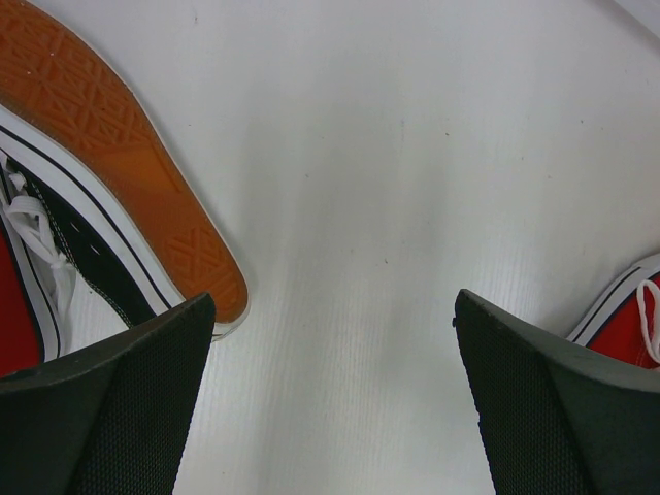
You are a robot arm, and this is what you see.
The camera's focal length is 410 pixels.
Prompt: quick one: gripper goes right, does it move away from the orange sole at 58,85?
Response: yes

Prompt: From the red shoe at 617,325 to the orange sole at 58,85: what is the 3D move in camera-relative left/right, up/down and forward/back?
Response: left by 38.1 centimetres; up by 15.3 centimetres; back by 10.0 centimetres

